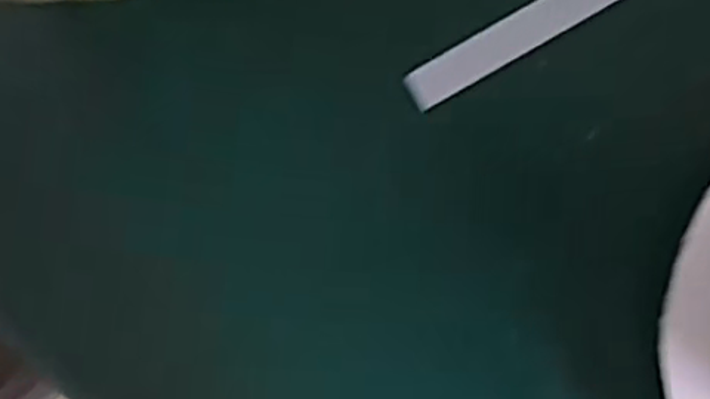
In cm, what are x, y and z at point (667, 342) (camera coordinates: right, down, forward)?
(10.3, 4.7, 29.8)

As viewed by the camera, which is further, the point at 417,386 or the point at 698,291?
the point at 417,386

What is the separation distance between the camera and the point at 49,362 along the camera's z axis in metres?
0.359

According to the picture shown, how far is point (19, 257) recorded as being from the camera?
35.6 cm

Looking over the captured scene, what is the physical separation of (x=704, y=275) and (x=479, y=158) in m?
0.086

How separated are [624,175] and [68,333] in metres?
0.209

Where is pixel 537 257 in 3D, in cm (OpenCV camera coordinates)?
(6.4, 2.0, 32.3)

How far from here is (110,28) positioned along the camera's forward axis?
0.342 metres

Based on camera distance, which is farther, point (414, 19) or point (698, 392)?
point (414, 19)

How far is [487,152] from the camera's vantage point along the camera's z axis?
0.326m

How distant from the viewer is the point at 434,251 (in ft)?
1.084

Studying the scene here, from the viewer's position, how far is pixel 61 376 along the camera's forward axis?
35.9 centimetres

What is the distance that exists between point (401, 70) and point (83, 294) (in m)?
0.143

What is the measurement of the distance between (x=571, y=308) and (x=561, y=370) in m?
0.022

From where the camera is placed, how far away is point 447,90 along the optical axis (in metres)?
0.326

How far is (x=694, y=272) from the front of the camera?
295 millimetres

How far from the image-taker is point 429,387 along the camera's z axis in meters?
0.331

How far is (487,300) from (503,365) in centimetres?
2.4

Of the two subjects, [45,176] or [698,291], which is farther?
[45,176]

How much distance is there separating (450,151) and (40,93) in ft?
0.480

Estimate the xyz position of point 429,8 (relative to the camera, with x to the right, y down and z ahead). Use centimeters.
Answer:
(2.6, -6.6, 32.7)
